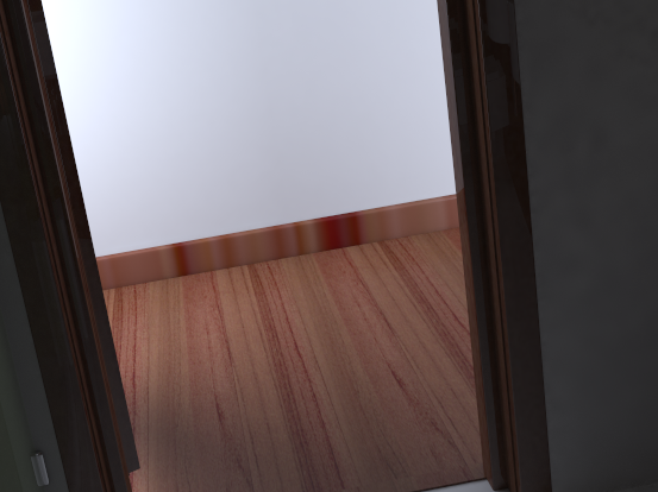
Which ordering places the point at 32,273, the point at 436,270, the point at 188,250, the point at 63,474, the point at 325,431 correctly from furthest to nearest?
the point at 188,250 > the point at 436,270 > the point at 325,431 > the point at 63,474 > the point at 32,273

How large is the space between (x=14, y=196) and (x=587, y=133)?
95 cm

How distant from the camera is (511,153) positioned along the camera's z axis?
1.78 m

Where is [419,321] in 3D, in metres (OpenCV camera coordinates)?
(0.24, 0.20, 2.85)

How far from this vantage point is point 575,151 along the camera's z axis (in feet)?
5.91

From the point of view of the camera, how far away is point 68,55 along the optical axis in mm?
3146

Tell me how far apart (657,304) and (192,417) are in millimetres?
1117

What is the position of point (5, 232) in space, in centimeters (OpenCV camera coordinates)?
(-52, -2, 169)

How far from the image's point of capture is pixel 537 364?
1916 mm

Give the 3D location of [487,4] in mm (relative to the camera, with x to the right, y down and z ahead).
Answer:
(253, -388, 1694)

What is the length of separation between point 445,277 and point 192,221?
2.76 feet

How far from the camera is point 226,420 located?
246 centimetres

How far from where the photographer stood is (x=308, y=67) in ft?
10.8

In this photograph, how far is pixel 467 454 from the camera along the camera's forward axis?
2.20 metres

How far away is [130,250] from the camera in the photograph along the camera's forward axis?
3372mm

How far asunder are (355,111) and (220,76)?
17.4 inches

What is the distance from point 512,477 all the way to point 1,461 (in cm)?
97

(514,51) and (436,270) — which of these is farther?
(436,270)

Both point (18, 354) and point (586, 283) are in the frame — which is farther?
point (586, 283)

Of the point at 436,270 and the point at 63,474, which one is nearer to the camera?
the point at 63,474

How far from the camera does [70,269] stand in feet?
5.90

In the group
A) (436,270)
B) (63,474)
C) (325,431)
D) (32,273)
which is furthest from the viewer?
(436,270)

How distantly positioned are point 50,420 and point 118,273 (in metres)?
1.59
